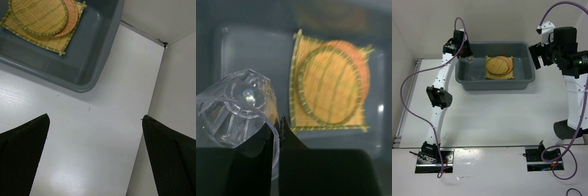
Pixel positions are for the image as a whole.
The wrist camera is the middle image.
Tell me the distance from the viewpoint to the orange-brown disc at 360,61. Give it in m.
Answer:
The camera is 0.410 m from the orange-brown disc at 360,61.
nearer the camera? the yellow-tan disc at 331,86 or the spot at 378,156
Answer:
It looks like the yellow-tan disc at 331,86 is nearer.
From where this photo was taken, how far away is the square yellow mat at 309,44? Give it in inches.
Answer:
Maybe 14.3 in.
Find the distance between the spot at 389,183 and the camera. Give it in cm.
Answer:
Maybe 34.8 cm.
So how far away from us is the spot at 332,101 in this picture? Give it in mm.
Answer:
It's 370 mm away.
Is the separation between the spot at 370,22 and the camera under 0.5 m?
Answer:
yes
